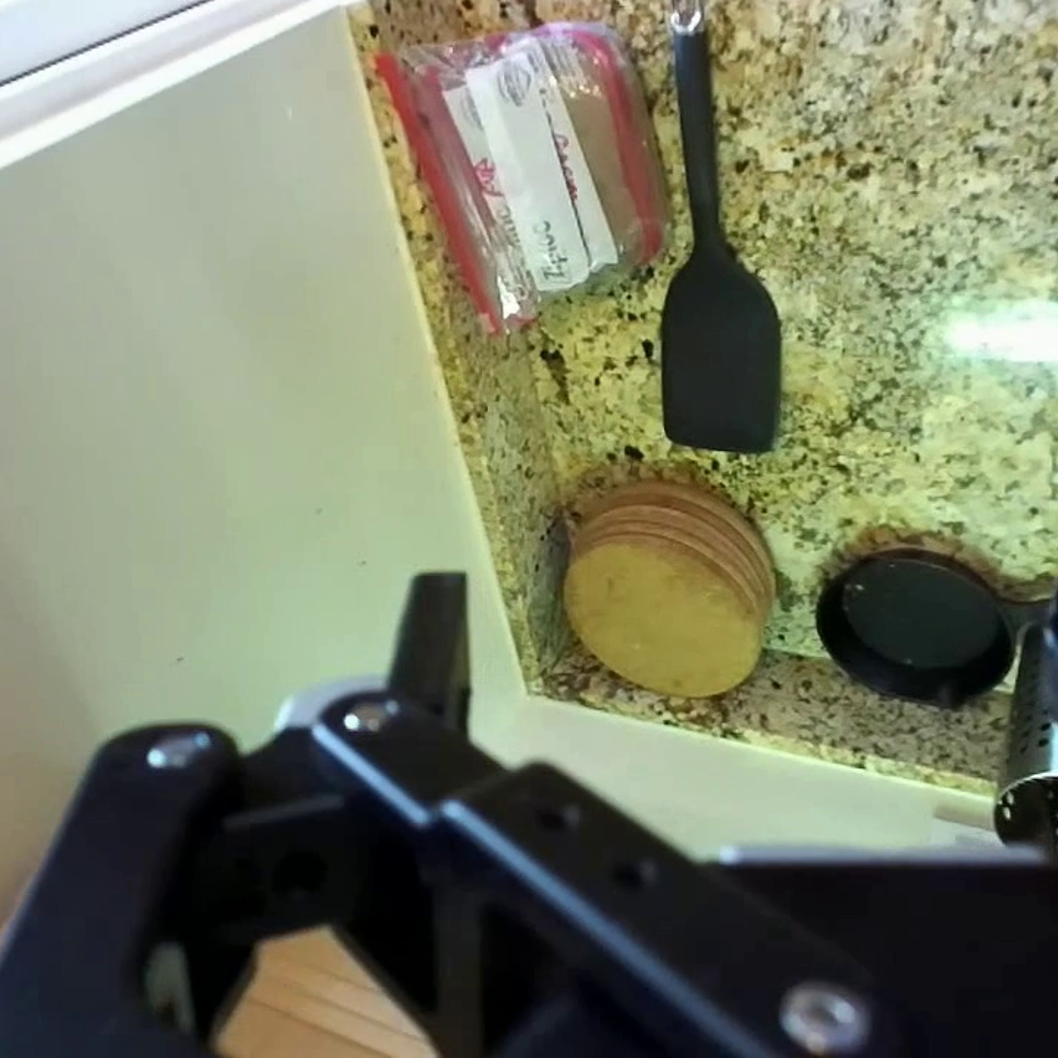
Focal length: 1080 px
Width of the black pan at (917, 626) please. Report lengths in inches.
6.4 in
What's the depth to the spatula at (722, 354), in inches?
32.8 in
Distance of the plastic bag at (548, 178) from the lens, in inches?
28.4 in
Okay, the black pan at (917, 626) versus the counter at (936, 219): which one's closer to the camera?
The counter
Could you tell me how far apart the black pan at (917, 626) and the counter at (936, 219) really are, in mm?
356 mm
